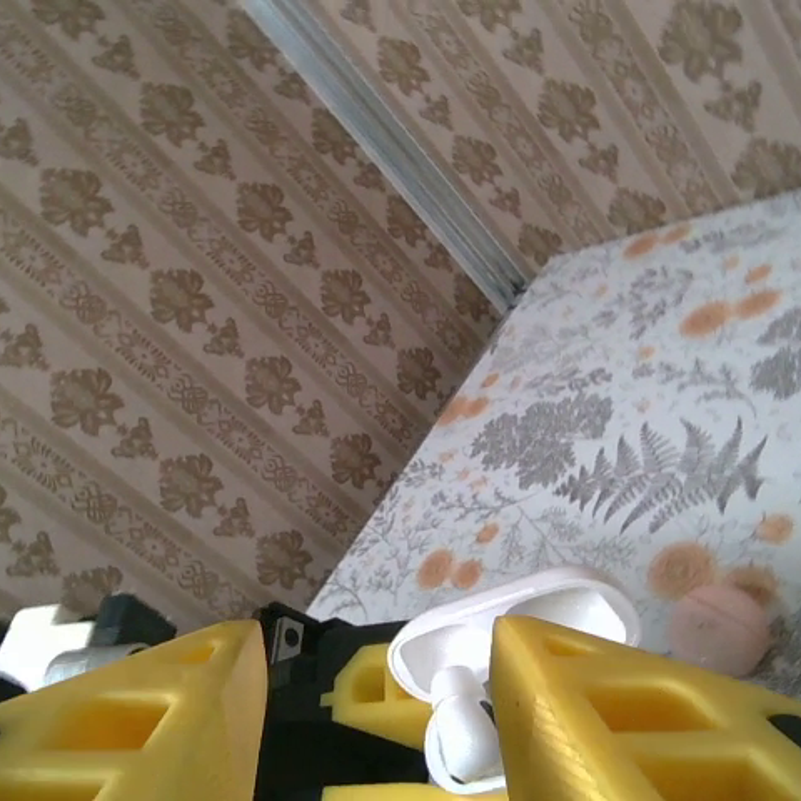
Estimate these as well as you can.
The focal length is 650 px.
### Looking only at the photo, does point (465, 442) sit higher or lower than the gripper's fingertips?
Higher

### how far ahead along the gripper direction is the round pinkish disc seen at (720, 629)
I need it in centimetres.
17.7 cm

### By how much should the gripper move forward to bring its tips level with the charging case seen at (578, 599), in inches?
1.3 in

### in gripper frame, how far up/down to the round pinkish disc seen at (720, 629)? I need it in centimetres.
17.2 cm down

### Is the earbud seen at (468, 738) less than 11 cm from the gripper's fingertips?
Yes

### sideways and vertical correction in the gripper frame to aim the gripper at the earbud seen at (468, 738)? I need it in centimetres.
1.9 cm right, then 4.9 cm down

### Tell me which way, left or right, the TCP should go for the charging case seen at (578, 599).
Right

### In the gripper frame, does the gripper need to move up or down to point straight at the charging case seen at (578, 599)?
Down

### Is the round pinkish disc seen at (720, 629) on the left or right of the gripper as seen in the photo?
Right

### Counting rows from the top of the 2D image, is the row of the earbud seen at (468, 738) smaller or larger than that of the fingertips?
Larger

